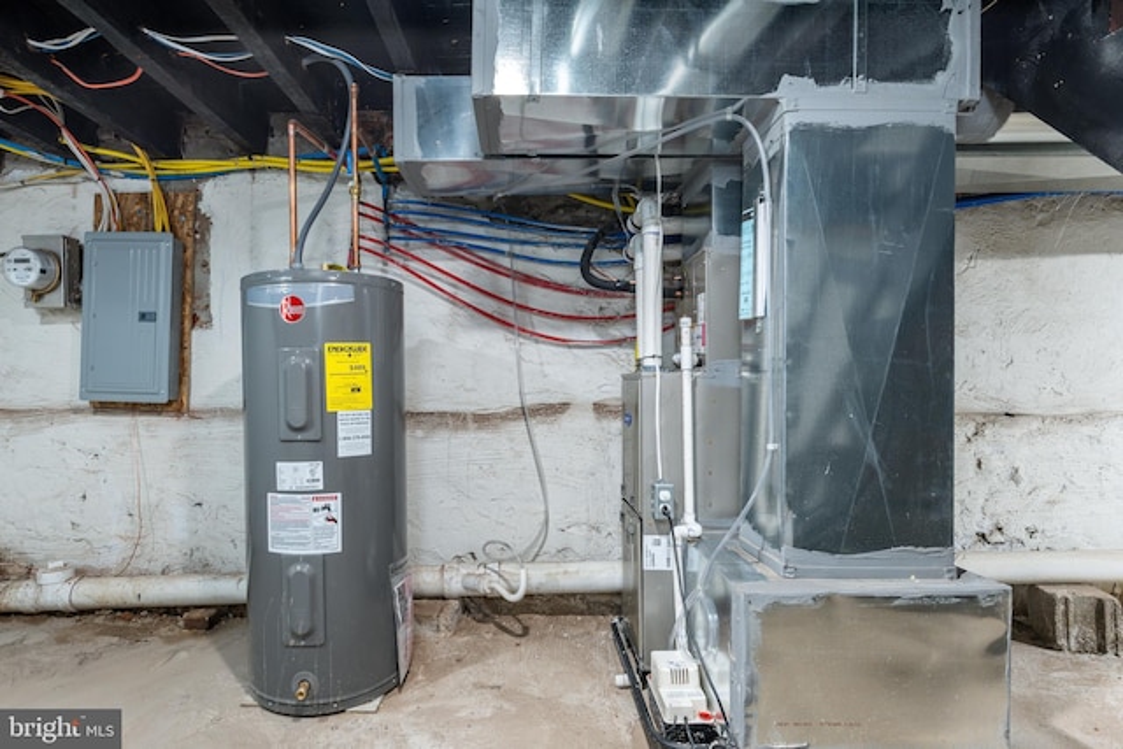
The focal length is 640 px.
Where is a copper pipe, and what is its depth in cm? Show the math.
Position in the image: (355, 181)
Opposite edges: (355, 83), (355, 269)
Apparent span = 269 - 83 = 186 px
Actual span: about 64.3 cm
Distance from the camera = focal length * actual span / apparent span = 640 * 64.3 / 186 = 221.2 cm
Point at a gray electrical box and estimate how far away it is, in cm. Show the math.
Position in the image: (130, 316)
Opposite edges: (130, 402), (134, 232)
Apparent span = sqrt((134 - 130)^2 + (402 - 232)^2) = 170 px
Actual span: about 67.0 cm
Distance from the camera = focal length * actual span / apparent span = 640 * 67.0 / 170 = 252.2 cm
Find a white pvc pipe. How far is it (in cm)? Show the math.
Position in the image: (688, 430)
Opposite edges: (686, 318), (690, 537)
Apparent span = sqrt((690 - 686)^2 + (537 - 318)^2) = 219 px
Actual span: about 68.5 cm
Distance from the camera = focal length * actual span / apparent span = 640 * 68.5 / 219 = 200.2 cm
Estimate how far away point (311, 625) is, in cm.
196.2
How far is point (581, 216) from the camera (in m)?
2.604
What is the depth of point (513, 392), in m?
2.594
